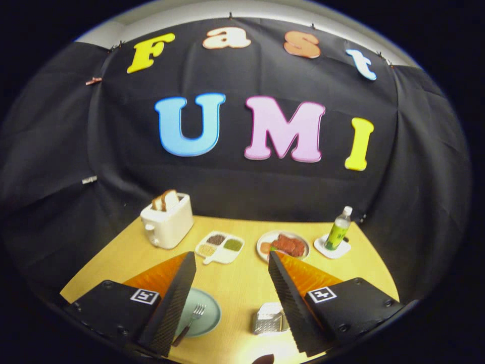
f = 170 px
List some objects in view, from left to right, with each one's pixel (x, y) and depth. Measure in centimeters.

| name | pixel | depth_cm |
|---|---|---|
| bread slice | [157, 204] | 58.3 |
| white toaster | [165, 230] | 53.2 |
| bread slice | [170, 199] | 61.5 |
| colorful foam letter | [172, 139] | 67.2 |
| white divided dish | [222, 255] | 53.9 |
| colorful foam letter | [269, 119] | 60.7 |
| round plate | [270, 236] | 64.1 |
| dark brown object | [294, 247] | 52.6 |
| green plastic bottle | [342, 223] | 44.8 |
| white divided dish | [344, 246] | 50.4 |
| colorful foam letter | [356, 161] | 64.7 |

